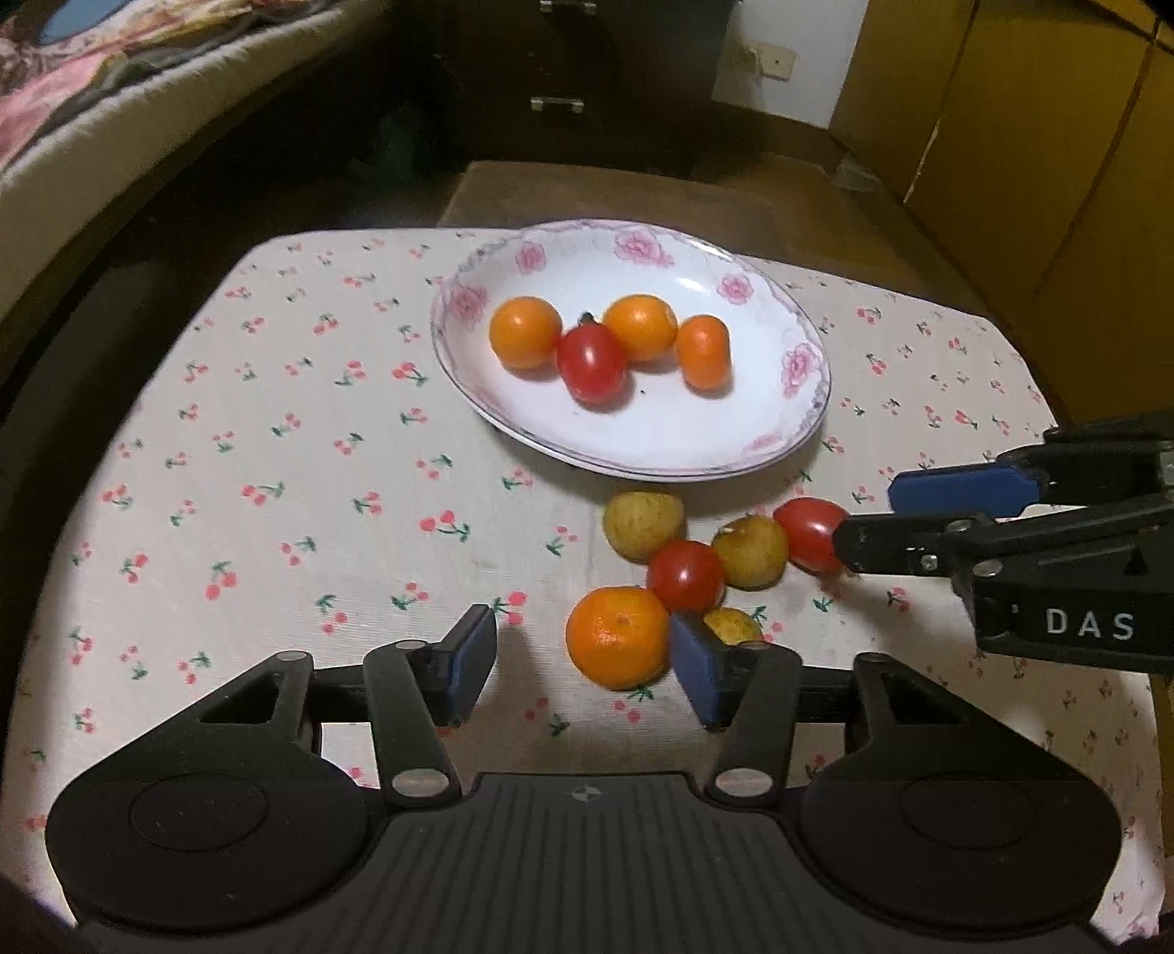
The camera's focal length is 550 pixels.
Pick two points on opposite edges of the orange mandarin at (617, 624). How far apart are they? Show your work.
Actual size ≈ 3.4 cm
Opposite edges: (617, 587), (617, 691)
Size in the image = 691 − 587 = 104 px
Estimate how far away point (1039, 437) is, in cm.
28.2
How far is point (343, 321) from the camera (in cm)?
26.6
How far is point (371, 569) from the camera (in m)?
0.190
